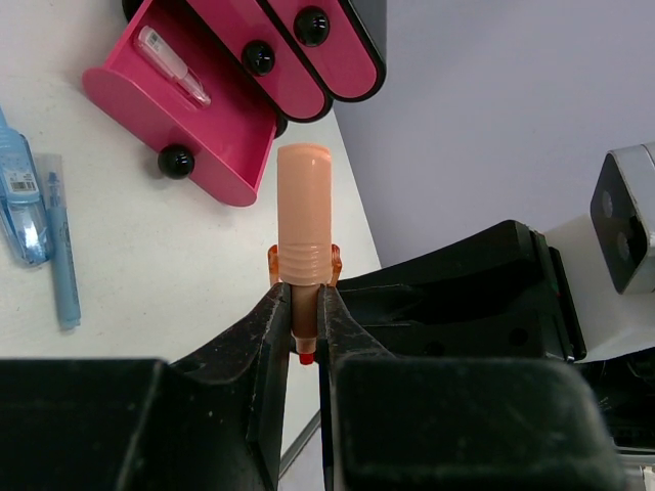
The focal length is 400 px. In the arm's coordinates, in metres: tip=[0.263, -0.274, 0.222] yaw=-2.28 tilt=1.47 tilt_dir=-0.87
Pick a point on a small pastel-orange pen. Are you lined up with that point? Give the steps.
Small pastel-orange pen: pixel (308, 261)
Spot straight below the gripper: (30, 357)
Offset right in the picture ≈ -0.011 m (measured parallel to the ground, though from here the point appears right of the landing spot)
Offset up in the picture ≈ 0.007 m
Picture right, in the arm's axes = (cos(yaw), sin(yaw)) = (cos(-2.28), sin(-2.28)) = (-0.651, -0.759)
Picture up, in the arm's axes = (-sin(yaw), cos(yaw)) = (0.759, -0.651)
Move = offset right * picture right + offset up * picture up = -0.011 * (-0.651, -0.759) + 0.007 * (0.759, -0.651) = (0.012, 0.004) m
New position = tip + move = (0.263, -0.274) + (0.012, 0.004) = (0.275, -0.270) m
Length of the move = sqrt(0.012^2 + 0.004^2) = 0.013 m
Lined up (within 0.02 m)? 0.013 < 0.02, so yes
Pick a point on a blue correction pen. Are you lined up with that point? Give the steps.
Blue correction pen: pixel (48, 164)
Spot straight below the gripper: (30, 357)
Offset right in the picture ≈ -0.035 m (measured parallel to the ground, though from here the point appears right of the landing spot)
Offset up in the picture ≈ 0.122 m
Picture right, in the arm's axes = (cos(yaw), sin(yaw)) = (cos(-2.28), sin(-2.28)) = (-0.651, -0.759)
Picture up, in the arm's axes = (-sin(yaw), cos(yaw)) = (0.759, -0.651)
Move = offset right * picture right + offset up * picture up = -0.035 * (-0.651, -0.759) + 0.122 * (0.759, -0.651) = (0.115, -0.053) m
New position = tip + move = (0.263, -0.274) + (0.115, -0.053) = (0.378, -0.327) m
Length of the move = sqrt(0.115^2 + (-0.053)^2) = 0.127 m
Lined up (within 0.02 m)? 0.127 >= 0.02, so no
